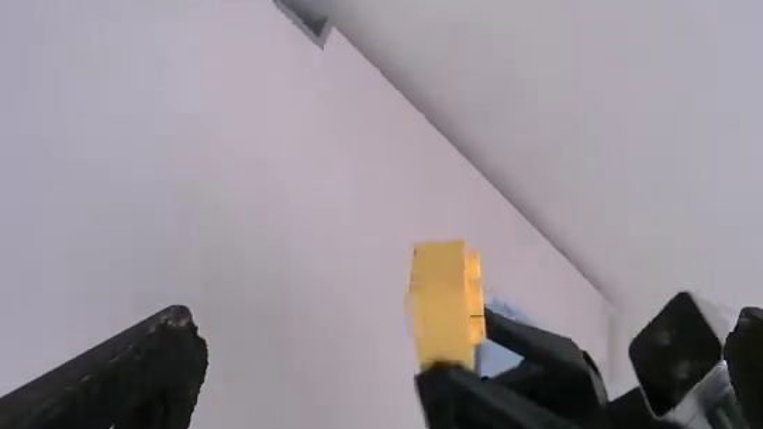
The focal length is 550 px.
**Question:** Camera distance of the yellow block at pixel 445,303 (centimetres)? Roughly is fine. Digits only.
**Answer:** 18

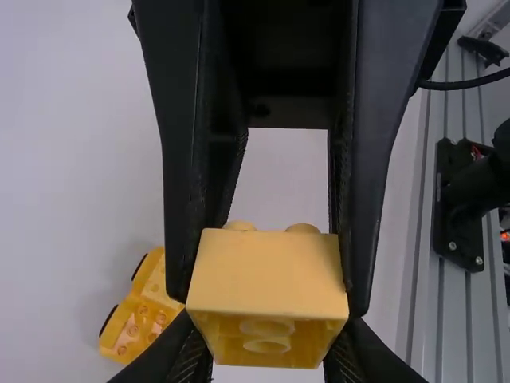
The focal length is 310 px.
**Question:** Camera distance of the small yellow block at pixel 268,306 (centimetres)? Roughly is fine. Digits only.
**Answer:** 6

